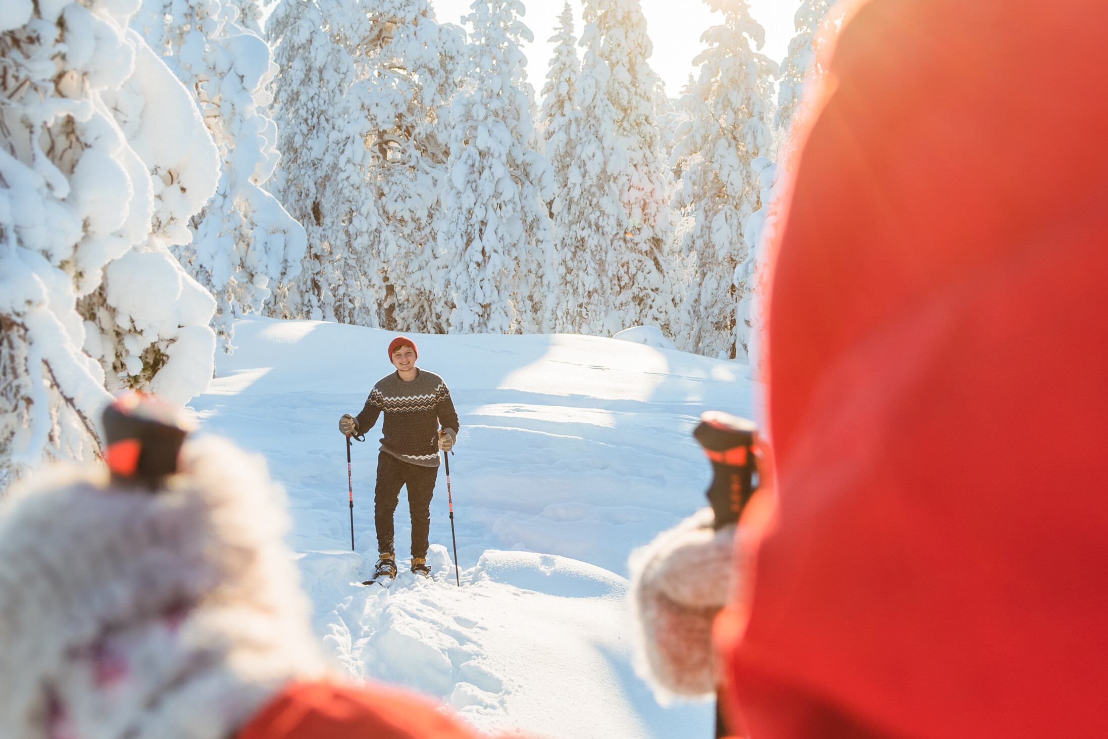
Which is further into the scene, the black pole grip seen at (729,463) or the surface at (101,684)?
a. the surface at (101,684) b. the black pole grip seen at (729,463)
b.

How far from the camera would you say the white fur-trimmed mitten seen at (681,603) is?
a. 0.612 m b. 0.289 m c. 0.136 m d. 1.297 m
a.

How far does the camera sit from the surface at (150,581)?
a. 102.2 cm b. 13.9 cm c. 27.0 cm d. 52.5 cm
d.

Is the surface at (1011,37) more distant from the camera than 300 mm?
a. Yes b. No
a.

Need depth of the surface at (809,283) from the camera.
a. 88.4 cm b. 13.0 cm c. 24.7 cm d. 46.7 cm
d.

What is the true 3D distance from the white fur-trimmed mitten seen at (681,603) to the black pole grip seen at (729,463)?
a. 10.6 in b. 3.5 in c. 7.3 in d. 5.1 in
b.

